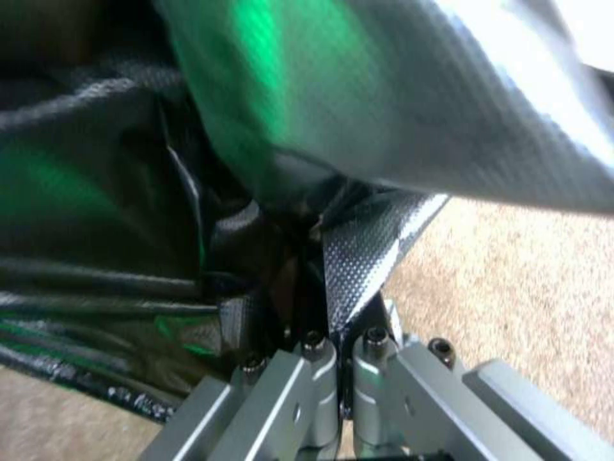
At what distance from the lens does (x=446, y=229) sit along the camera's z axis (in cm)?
35.2

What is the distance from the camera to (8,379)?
0.260 meters

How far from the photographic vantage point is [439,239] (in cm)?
34.7
